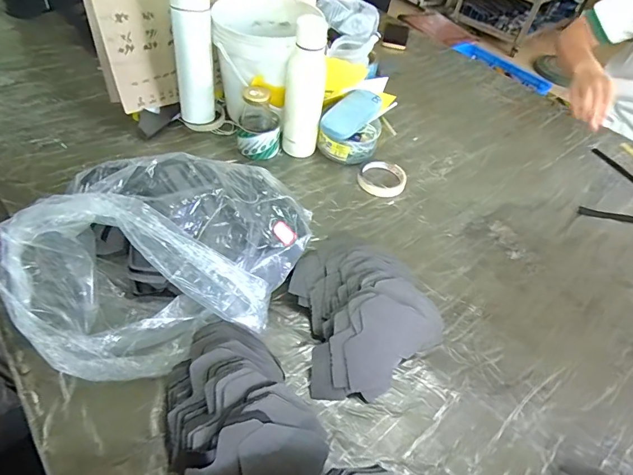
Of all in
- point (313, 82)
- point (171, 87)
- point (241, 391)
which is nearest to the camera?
point (241, 391)

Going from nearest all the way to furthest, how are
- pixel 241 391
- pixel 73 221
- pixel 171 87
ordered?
pixel 241 391
pixel 73 221
pixel 171 87

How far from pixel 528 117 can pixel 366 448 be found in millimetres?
847

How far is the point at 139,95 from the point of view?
2.472 feet

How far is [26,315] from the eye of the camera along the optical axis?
1.359ft

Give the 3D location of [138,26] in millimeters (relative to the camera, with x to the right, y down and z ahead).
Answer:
(-324, -384, 708)

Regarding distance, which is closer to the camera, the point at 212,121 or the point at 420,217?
the point at 420,217

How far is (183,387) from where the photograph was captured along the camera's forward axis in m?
0.406

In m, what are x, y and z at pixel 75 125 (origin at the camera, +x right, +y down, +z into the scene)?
(-0.465, -0.216, 0.751)

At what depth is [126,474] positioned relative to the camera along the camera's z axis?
39.2 cm

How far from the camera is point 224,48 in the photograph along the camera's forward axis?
69.4 cm

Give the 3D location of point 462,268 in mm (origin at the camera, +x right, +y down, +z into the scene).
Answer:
(235, 50, 624)

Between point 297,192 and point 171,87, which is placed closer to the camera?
point 297,192

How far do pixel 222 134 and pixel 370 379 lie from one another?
56.8 centimetres

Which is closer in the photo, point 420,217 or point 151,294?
point 151,294

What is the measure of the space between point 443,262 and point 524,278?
0.132 meters

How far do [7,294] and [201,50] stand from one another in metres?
0.507

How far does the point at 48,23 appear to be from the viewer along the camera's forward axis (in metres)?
1.059

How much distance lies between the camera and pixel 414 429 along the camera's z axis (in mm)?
456

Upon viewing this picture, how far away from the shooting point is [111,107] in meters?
0.783

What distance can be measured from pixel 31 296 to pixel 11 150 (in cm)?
39.8

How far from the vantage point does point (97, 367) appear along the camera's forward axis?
1.411 feet

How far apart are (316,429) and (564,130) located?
877mm
